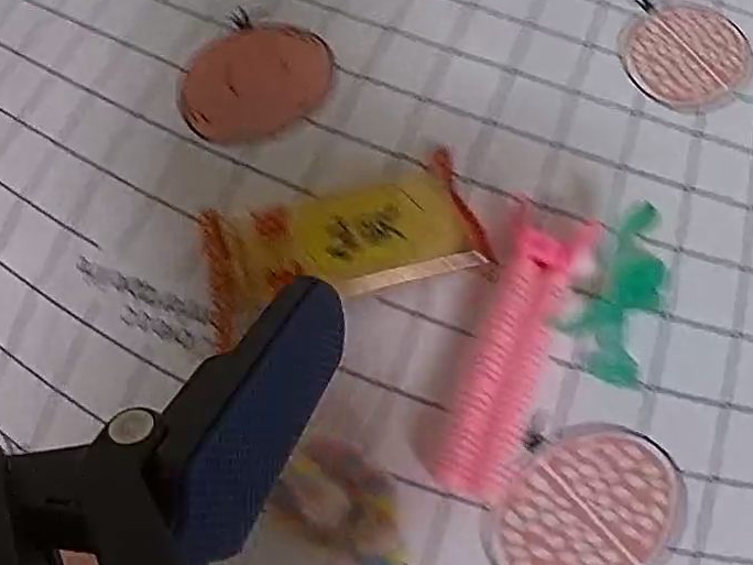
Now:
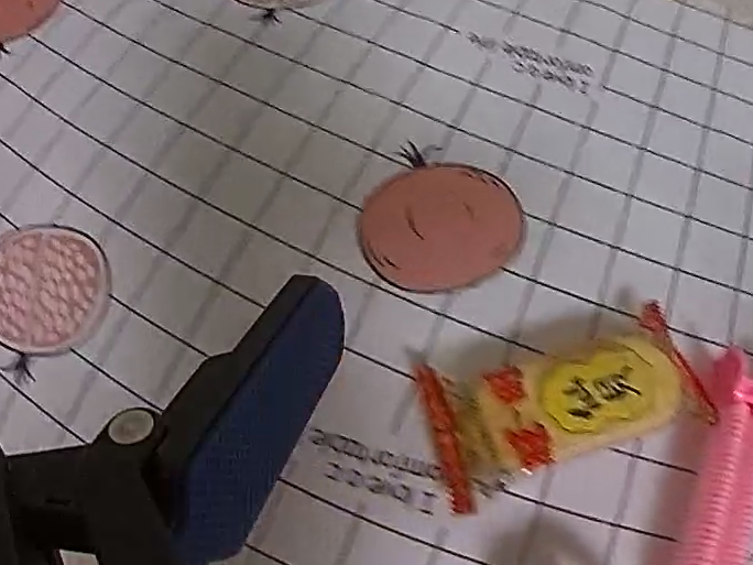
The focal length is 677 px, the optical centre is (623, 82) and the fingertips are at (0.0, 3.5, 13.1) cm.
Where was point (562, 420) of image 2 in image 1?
[320, 259]
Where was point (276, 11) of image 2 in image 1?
out of view
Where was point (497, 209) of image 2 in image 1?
[310, 65]
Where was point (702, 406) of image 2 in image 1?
[482, 259]
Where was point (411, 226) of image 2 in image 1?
[228, 83]
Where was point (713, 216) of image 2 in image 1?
[541, 71]
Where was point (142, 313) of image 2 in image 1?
out of view
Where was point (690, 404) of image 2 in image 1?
[469, 256]
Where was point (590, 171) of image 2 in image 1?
[413, 27]
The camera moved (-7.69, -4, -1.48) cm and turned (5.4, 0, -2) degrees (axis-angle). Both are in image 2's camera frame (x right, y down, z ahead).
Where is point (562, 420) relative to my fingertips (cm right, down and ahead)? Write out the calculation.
Same point in image 1: (320, 259)
Lens distortion: too large to triangulate
Depth by eye ≈ 20.0 cm
Right of the camera ≈ -2.0 cm
Down from the camera ≈ 11.0 cm
From the fingertips = (right, down, depth) - fingertips = (-2.0, 11.0, 20.0) - (0.0, 3.5, 13.1) = (-2.0, 7.5, 6.9) cm
Between the fingers? no
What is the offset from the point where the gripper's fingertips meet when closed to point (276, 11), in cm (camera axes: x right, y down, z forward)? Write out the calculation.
Same point in image 1: out of view, so can't triangulate
Depth by eye ≈ 30.8 cm
Right of the camera ≈ -17.5 cm
Down from the camera ≈ -3.6 cm
From the fingertips = (right, down, depth) - fingertips = (-17.5, -3.6, 30.8) - (0.0, 3.5, 13.1) = (-17.5, -7.1, 17.7) cm
Between the fingers? no
